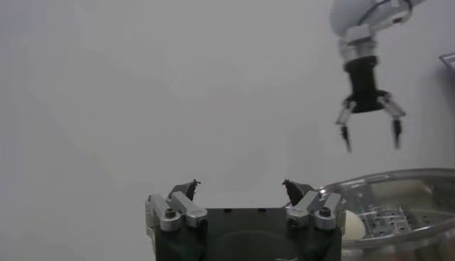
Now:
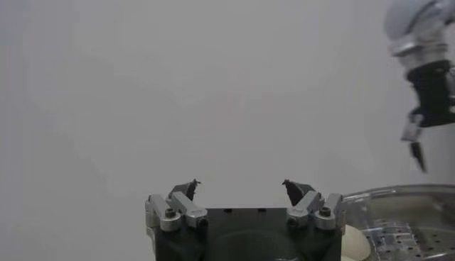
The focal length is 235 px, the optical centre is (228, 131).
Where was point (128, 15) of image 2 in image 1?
[126, 9]
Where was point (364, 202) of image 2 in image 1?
[359, 188]
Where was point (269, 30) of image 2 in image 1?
[267, 22]
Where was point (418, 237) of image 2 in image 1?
[409, 218]
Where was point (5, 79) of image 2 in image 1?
[6, 75]
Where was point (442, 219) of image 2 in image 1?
[432, 201]
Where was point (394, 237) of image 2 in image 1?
[388, 219]
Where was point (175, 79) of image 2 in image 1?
[174, 72]
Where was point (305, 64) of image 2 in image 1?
[302, 56]
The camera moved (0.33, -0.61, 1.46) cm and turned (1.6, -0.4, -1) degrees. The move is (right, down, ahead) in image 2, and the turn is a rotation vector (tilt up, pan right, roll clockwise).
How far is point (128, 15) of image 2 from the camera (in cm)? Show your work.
Match in image 1: (126, 9)
Lens distortion: small
Without the rotation = (126, 9) rotated by (-1.6, 0.4, 1) degrees = (131, 16)
Shift in x = 131 - 128 = 3 px, too small to triangulate
Depth by eye ≈ 67.5 cm
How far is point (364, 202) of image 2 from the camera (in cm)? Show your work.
Match in image 1: (359, 188)
Lens distortion: small
Without the rotation = (359, 188) rotated by (-1.6, 0.4, 1) degrees = (361, 198)
Shift in y = 198 - 202 = -4 px, too small to triangulate
Depth by eye ≈ 45.0 cm
